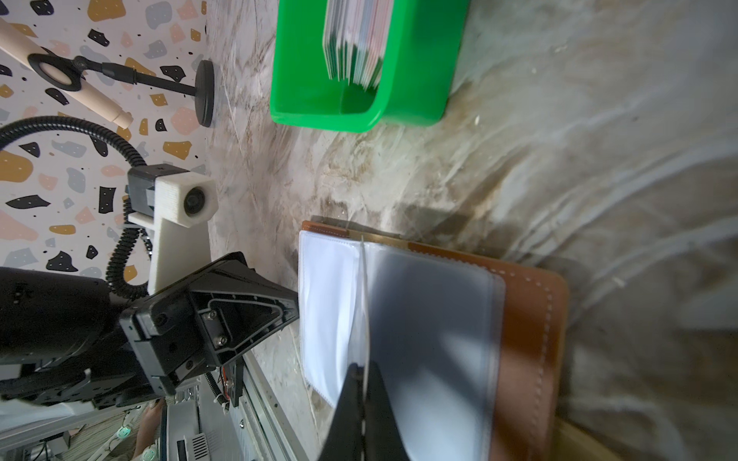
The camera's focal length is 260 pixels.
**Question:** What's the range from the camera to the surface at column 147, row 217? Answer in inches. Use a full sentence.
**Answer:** The surface at column 147, row 217 has a depth from the camera of 7.2 inches.

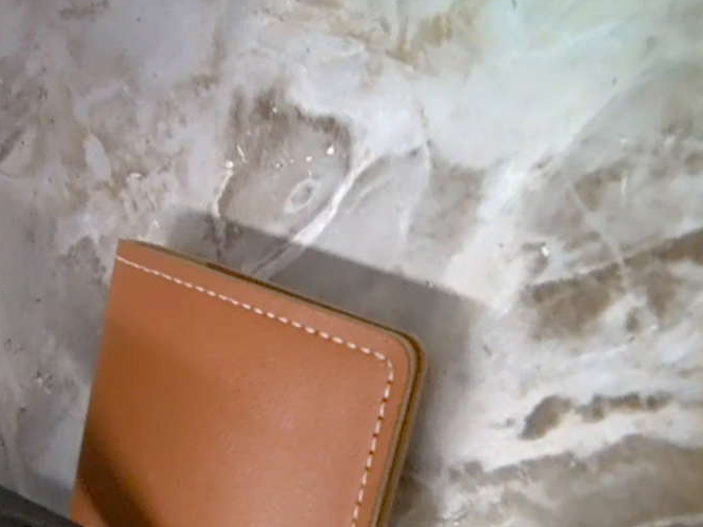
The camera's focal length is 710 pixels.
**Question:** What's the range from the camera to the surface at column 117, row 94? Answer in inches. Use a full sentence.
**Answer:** The surface at column 117, row 94 has a depth from the camera of 7.3 inches.

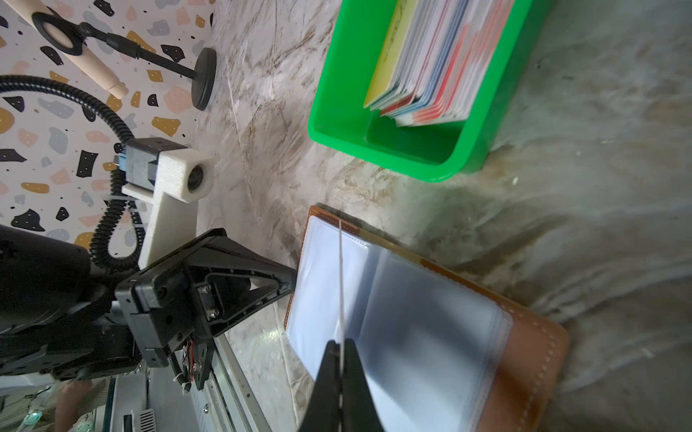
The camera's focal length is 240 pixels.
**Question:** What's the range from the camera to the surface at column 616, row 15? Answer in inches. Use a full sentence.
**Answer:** The surface at column 616, row 15 has a depth from the camera of 3.3 inches.

